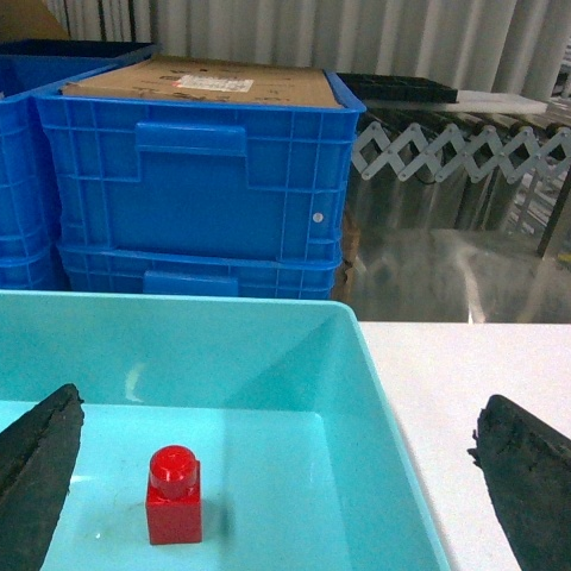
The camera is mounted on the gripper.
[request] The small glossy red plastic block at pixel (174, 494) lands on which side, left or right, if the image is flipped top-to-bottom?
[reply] left
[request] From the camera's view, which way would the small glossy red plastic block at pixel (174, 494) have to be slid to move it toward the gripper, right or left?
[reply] right
